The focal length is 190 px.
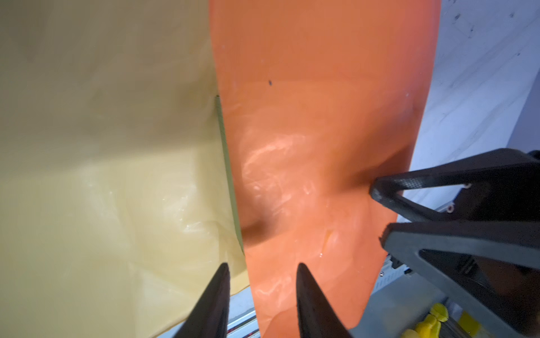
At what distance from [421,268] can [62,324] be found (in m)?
0.261

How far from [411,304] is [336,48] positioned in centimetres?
69.0

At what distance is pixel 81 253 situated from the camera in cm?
14.1

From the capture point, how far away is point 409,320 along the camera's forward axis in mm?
555

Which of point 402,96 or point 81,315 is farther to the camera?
point 81,315

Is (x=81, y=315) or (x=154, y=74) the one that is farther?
(x=81, y=315)

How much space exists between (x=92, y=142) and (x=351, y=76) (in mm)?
156

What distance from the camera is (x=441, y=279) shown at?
9.5 cm

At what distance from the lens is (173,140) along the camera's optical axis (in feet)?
0.464

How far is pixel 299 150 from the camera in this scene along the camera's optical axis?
9.2 centimetres

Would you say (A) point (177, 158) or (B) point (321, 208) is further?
(A) point (177, 158)

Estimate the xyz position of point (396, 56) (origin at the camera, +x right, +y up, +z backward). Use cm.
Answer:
(6.6, 5.2, -9.5)

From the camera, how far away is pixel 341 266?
0.478ft

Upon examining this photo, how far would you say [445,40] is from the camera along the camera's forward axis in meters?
0.229

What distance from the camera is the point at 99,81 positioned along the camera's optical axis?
0.373ft

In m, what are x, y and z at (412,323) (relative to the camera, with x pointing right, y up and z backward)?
(0.447, -0.445, -0.575)

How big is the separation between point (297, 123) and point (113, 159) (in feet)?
0.418
